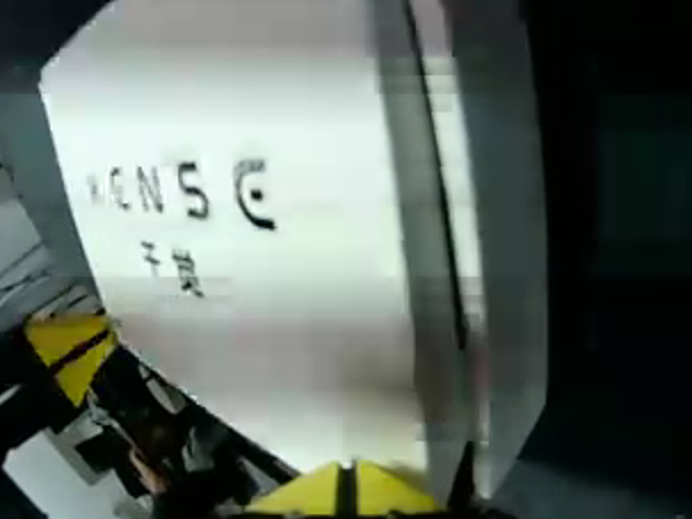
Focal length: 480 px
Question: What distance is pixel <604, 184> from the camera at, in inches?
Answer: Depth: 3.7 in.

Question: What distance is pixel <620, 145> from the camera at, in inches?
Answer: Depth: 3.5 in.

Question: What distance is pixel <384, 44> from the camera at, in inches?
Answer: Depth: 2.6 in.

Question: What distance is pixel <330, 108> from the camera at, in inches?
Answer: Depth: 2.9 in.

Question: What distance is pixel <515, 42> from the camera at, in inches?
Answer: Depth: 3.2 in.

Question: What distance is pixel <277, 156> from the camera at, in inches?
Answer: Depth: 3.4 in.

